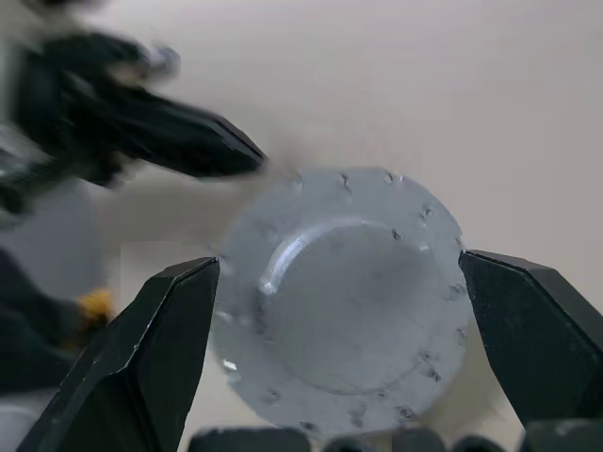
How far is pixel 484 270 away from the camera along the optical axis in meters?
0.090

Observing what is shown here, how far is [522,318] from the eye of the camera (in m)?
0.075

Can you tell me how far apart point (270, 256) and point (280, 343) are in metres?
0.024

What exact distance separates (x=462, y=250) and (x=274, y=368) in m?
0.065

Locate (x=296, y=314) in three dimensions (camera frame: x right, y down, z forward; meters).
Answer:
(0.000, 0.025, 0.104)

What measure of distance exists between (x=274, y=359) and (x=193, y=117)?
0.354 feet

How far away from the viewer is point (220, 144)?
0.161m

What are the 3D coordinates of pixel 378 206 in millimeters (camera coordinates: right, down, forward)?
(24, -6, 109)

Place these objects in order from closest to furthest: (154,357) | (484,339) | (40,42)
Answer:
1. (154,357)
2. (484,339)
3. (40,42)

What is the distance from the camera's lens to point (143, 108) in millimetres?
156

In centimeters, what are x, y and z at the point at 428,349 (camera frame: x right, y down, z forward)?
(3.8, 3.5, 10.6)

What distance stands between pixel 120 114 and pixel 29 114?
0.035m

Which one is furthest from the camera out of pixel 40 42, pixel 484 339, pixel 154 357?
pixel 40 42

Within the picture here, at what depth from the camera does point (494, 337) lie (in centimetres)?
8.3

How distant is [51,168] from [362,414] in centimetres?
15.4

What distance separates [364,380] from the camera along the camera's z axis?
10.3cm

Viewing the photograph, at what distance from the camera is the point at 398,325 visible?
0.345 feet

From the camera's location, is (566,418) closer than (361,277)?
Yes

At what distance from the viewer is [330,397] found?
10.3 cm

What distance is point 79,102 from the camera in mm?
151

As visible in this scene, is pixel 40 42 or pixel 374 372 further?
pixel 40 42

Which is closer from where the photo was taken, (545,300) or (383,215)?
(545,300)
